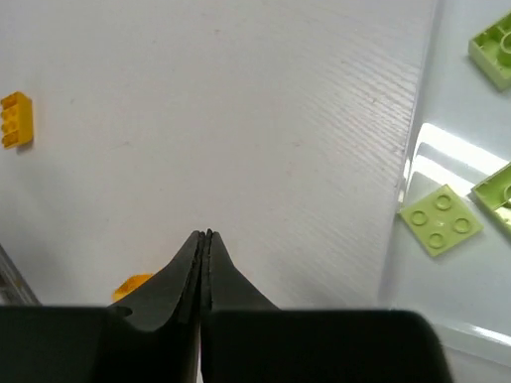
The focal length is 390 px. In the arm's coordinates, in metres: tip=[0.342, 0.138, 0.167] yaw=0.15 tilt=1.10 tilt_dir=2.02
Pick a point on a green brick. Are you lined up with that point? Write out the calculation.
Green brick: pixel (442, 221)
Going straight down, the gripper lands at: (317, 245)
Offset right in the image ≈ 0.081 m
Offset up in the image ≈ 0.013 m
Image right, in the arm's axes = (cos(yaw), sin(yaw)) = (cos(0.15), sin(0.15)) = (0.989, 0.149)
Image up, in the arm's axes = (-sin(yaw), cos(yaw)) = (-0.149, 0.989)
Move = offset right · image right + offset up · image up = 0.081 · (0.989, 0.149) + 0.013 · (-0.149, 0.989) = (0.078, 0.025) m
Goal = tip + move = (0.342, 0.138) + (0.078, 0.025) = (0.420, 0.163) m
Distance to move = √(0.078² + 0.025²) = 0.082 m
Lined up (within 0.02 m)? 0.082 ≥ 0.02, so no
